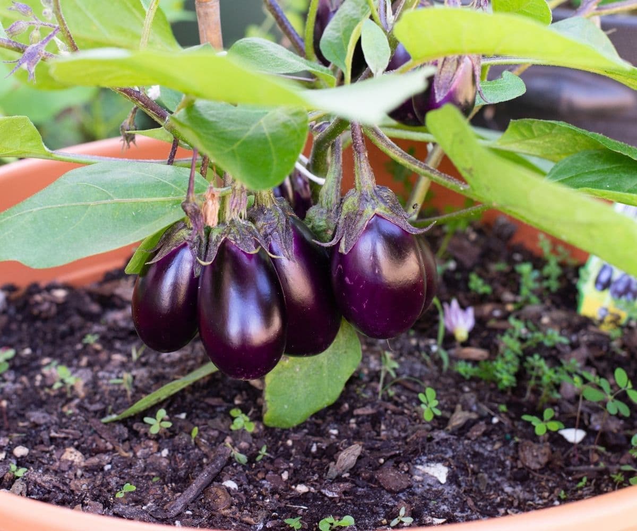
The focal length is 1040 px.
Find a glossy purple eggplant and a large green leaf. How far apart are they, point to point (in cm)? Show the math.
Glossy purple eggplant: at (241, 312), depth ≈ 54.7 cm
Large green leaf: at (234, 82), depth ≈ 41.9 cm
Offset across the image ≈ 9.9 cm
Depth offset = 54.7 - 41.9 = 12.8 cm
Total distance = √(offset across the image² + depth offset²) = √(9.9² + 12.8²) = 16.2 cm
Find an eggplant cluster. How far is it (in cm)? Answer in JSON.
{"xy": [280, 290], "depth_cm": 56.8}
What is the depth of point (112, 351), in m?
0.84
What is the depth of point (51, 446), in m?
0.71
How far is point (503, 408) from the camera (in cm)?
76.5
